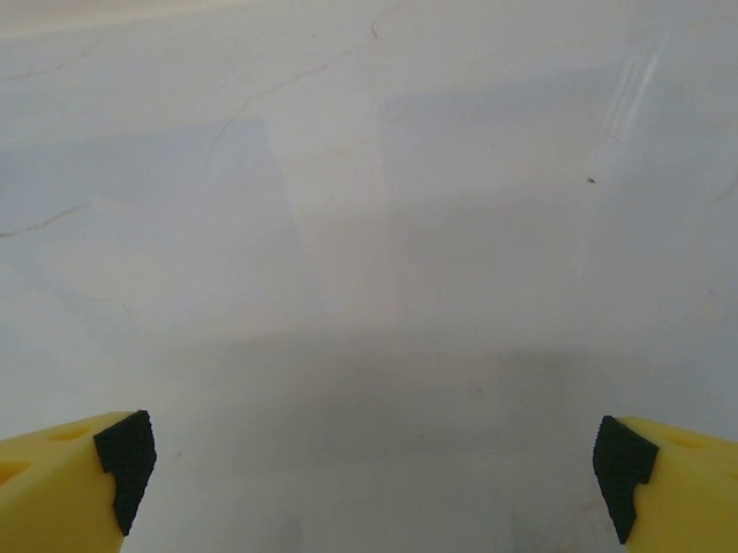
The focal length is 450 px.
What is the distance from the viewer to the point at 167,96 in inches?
11.38

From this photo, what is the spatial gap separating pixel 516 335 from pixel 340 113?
6.46 inches

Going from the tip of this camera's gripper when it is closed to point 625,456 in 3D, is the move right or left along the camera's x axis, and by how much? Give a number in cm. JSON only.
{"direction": "right", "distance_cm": 4.7}

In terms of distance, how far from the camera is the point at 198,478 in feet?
0.485

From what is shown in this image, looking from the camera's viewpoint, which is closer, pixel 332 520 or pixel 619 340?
pixel 332 520

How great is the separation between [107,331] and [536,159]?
8.27 inches

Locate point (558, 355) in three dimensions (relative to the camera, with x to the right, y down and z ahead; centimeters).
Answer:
(6.9, 2.8, 16.1)

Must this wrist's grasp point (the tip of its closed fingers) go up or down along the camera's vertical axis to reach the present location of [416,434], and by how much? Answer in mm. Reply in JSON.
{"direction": "down", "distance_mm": 19}

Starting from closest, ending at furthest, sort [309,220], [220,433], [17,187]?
[220,433] → [309,220] → [17,187]

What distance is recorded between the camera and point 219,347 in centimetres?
17.6

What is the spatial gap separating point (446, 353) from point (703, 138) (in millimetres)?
175

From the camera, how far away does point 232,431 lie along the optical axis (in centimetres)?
15.6

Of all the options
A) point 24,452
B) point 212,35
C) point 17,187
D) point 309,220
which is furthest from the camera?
point 212,35

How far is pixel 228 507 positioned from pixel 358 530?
0.042 m

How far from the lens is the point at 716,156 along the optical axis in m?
0.212

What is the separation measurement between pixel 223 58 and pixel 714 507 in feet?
1.120

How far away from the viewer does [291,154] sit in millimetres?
242

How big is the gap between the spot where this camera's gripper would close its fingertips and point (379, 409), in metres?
0.063

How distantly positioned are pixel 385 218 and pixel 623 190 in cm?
10.9

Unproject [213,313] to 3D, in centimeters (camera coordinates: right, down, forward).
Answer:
(-6.3, 1.5, 18.6)

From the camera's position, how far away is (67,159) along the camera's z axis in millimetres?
259

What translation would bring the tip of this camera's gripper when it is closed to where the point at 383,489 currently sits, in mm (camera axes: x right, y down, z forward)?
(4, 33, 47)

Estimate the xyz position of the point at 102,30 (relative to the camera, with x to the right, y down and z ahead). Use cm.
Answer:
(-21.1, -19.6, 35.7)

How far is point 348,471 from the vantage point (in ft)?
0.475

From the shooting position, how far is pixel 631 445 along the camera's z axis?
0.082 m

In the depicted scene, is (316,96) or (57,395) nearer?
(57,395)

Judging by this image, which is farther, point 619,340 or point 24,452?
point 619,340
